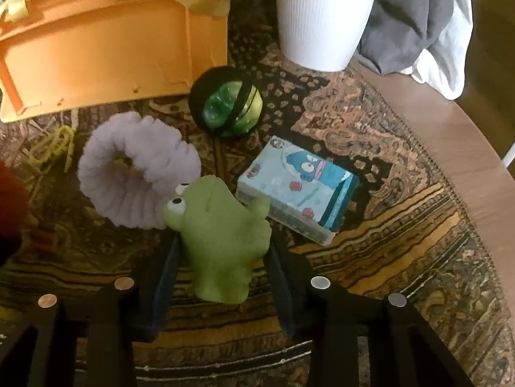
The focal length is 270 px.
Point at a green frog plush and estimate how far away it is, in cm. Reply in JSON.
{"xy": [222, 233], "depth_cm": 10.0}
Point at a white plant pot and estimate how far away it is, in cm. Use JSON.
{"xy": [323, 13], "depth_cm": 26.7}
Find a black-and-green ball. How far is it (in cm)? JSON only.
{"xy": [228, 104], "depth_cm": 19.7}
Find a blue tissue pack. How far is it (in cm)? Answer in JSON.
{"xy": [297, 190], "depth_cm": 16.2}
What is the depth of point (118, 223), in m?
0.17
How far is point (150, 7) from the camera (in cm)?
20.1
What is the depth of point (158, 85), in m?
0.27
